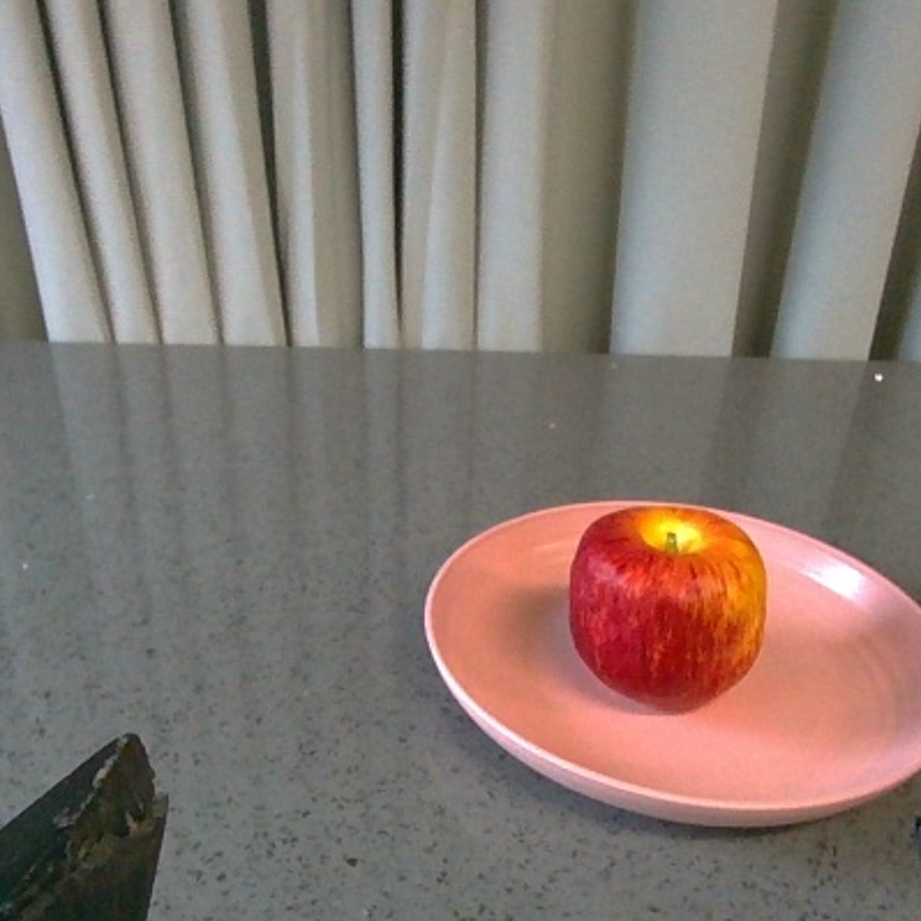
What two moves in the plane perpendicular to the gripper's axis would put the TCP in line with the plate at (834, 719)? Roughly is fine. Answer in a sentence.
To center the plate at (834, 719) on the tool axis, the gripper moves 135 mm right and 150 mm down.
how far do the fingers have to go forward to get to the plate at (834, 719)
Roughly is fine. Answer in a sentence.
The forward distance from the fingertips along the approach axis to the plate at (834, 719) is 182 mm.
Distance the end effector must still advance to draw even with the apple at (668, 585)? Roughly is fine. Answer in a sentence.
Moving straight along its axis, the tool tip reaches the level of the apple at (668, 585) after 179 mm.
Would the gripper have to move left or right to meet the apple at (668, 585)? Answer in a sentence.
Compared with the jaws, the apple at (668, 585) is off to the right.
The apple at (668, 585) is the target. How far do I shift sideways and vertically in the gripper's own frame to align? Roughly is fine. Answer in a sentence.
In the gripper's own frame, pointing the fingers straight at the apple at (668, 585) calls for a shift of 66 mm right and 91 mm down.
